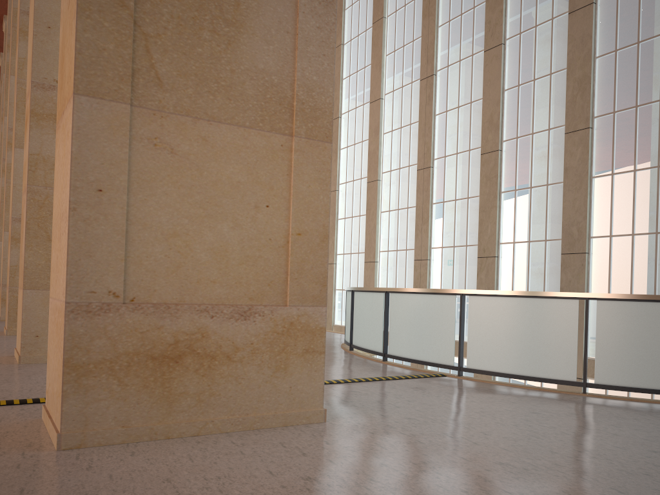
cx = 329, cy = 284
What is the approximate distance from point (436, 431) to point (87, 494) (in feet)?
13.1

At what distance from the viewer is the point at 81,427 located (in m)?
5.72

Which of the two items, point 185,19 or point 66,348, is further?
point 185,19

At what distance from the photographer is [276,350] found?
6.84 metres

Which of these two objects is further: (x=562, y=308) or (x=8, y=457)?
(x=562, y=308)

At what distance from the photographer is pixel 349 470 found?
5287mm

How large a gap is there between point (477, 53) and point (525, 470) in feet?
58.1

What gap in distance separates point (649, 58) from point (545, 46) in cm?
353

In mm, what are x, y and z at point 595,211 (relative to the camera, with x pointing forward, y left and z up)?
(15830, -7361, 2049)

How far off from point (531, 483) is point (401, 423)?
2.35 metres

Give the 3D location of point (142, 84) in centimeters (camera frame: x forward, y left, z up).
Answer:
(602, 198, 212)

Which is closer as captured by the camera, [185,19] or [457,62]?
[185,19]

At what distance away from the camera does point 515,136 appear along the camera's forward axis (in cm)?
1830

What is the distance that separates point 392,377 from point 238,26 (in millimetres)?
6830

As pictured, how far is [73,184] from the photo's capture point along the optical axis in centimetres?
565

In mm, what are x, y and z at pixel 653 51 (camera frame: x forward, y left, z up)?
(14583, -8281, 5958)

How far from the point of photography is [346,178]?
26714 millimetres

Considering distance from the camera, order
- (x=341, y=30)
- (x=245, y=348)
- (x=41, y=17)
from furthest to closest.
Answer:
1. (x=341, y=30)
2. (x=41, y=17)
3. (x=245, y=348)

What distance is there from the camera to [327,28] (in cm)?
717

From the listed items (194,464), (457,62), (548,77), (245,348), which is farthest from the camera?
(457,62)

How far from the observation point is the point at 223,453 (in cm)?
568

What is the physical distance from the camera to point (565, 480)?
520cm

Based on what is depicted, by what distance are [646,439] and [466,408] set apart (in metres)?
2.32
